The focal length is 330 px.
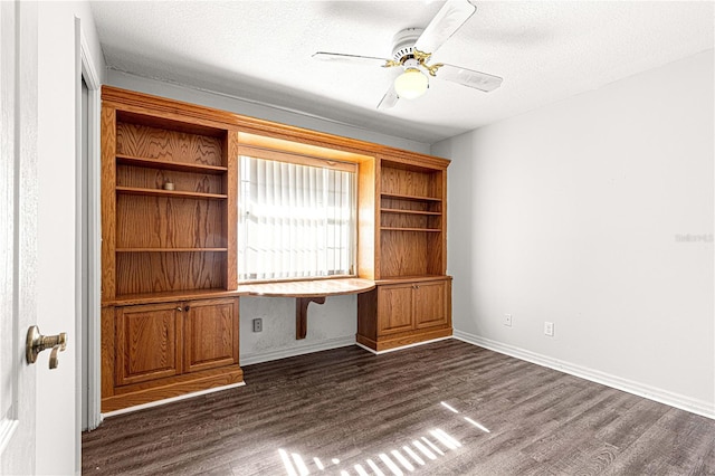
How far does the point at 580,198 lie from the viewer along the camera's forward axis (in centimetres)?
301

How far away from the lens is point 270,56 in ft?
7.95

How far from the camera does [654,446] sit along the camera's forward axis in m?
1.95

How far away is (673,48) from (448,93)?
153 centimetres

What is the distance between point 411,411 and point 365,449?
54 centimetres

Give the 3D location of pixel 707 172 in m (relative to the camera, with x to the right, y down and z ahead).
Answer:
(2.44, -0.46, 2.33)

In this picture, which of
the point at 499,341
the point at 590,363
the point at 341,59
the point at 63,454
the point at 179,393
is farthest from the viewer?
the point at 499,341

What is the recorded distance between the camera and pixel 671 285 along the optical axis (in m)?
2.48

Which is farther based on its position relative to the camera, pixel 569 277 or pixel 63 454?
pixel 569 277

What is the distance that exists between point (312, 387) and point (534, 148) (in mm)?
3089

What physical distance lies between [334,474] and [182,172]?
2.53m

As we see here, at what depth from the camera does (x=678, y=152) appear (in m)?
2.46

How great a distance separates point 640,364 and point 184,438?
333 cm

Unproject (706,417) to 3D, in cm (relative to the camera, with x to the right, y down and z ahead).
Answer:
(238, 122, 228)

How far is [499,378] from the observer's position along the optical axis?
291 cm

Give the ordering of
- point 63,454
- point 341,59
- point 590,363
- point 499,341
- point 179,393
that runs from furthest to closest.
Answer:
point 499,341 > point 590,363 > point 179,393 > point 341,59 > point 63,454

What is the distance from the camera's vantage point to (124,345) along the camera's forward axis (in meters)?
2.30

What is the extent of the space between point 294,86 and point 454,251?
2672mm

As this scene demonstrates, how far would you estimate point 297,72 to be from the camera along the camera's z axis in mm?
2654

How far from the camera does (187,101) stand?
2902 mm

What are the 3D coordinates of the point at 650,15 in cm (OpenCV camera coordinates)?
(173, -131, 197)

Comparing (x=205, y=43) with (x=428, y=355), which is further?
(x=428, y=355)

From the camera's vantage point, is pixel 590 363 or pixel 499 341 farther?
pixel 499 341
